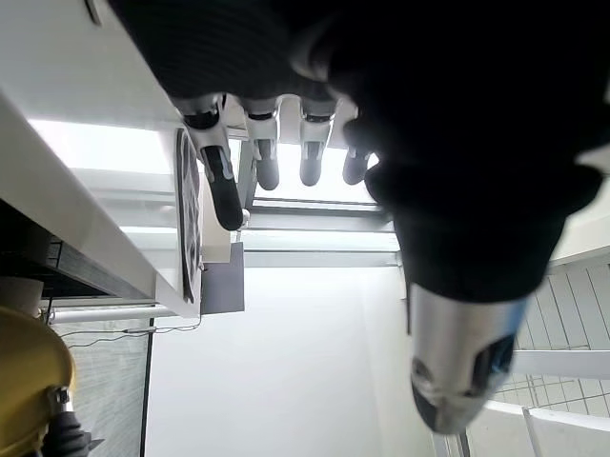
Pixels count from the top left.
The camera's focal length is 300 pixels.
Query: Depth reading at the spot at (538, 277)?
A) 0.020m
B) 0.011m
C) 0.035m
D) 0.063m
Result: D)
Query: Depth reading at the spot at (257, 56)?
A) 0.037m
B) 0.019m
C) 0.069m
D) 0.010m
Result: C)
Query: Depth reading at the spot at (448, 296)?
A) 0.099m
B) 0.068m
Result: B)
